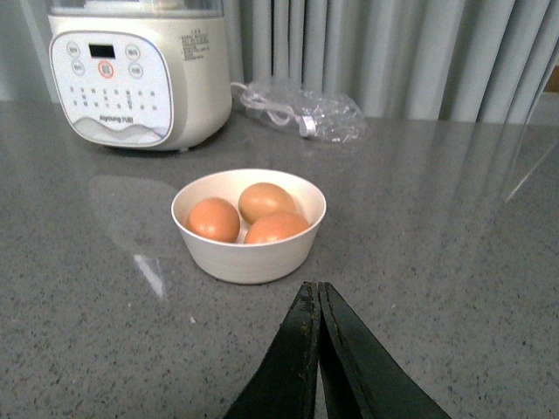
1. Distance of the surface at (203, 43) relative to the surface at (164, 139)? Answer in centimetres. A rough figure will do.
The surface at (203, 43) lies at a distance from the surface at (164, 139) of about 13 centimetres.
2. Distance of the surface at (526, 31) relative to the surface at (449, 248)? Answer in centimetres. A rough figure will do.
The surface at (526, 31) lies at a distance from the surface at (449, 248) of about 50 centimetres.
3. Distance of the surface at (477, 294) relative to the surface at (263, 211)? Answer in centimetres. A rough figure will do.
The surface at (477, 294) lies at a distance from the surface at (263, 211) of about 17 centimetres.
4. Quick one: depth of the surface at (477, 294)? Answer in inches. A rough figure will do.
The surface at (477, 294) appears at a camera distance of 10 inches.
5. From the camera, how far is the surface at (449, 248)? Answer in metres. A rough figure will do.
The surface at (449, 248) sits 0.31 metres from the camera.
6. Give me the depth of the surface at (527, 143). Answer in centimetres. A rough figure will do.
The distance from the camera to the surface at (527, 143) is 56 centimetres.
